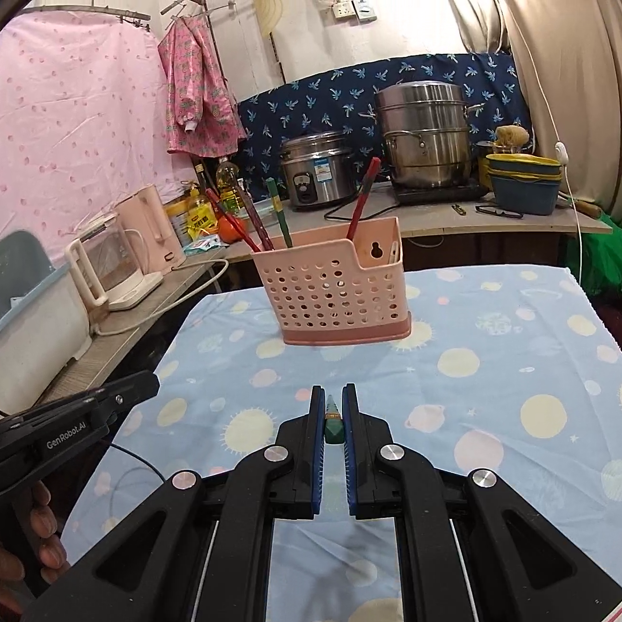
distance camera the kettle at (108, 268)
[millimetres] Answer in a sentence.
From the lens, the kettle at (108, 268) is about 540 millimetres away.

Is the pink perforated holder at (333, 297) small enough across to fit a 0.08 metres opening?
no

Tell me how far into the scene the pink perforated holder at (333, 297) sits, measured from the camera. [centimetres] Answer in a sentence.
The pink perforated holder at (333, 297) is at a depth of 36.5 centimetres.

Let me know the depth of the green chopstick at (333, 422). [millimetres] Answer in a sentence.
The distance from the camera to the green chopstick at (333, 422) is 112 millimetres.

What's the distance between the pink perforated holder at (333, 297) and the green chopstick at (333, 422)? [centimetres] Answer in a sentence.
Between the pink perforated holder at (333, 297) and the green chopstick at (333, 422), the distance is 26.3 centimetres.

